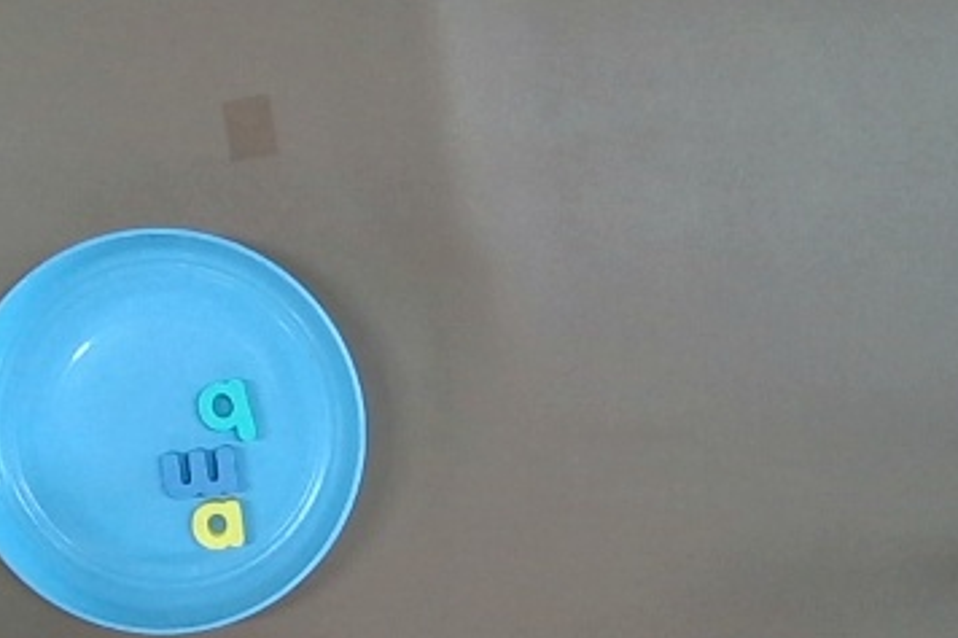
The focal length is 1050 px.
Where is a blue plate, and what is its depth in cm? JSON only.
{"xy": [160, 426], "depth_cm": 52.4}
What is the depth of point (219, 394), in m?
0.518
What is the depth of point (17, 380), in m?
0.512
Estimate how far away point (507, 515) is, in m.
0.536
